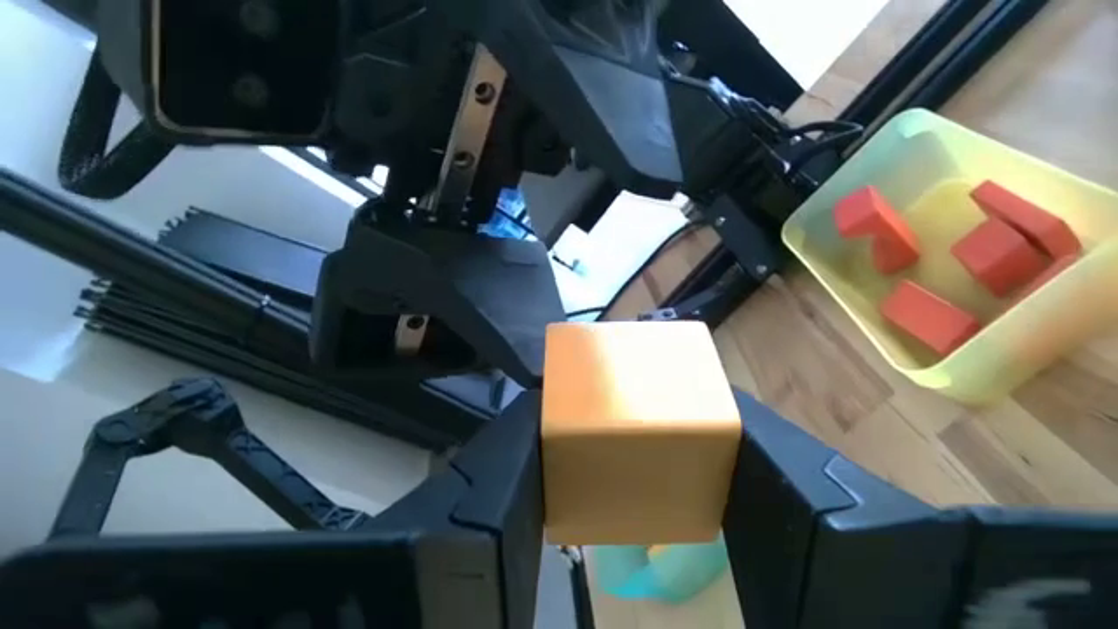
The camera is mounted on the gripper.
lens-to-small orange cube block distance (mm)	87
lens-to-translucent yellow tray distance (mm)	393
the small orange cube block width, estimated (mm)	30
